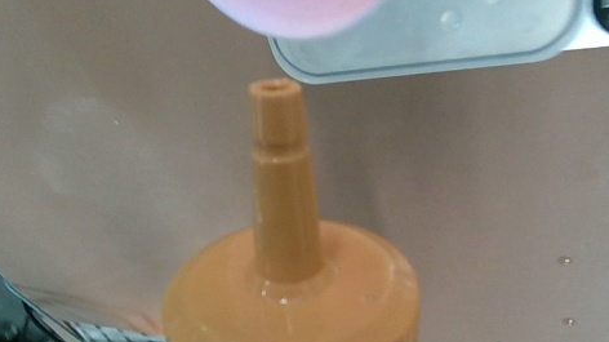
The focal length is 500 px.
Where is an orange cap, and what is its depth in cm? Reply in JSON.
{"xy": [289, 319], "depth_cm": 8.9}
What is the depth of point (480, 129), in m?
0.296
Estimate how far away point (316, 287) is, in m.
0.095
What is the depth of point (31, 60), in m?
0.359
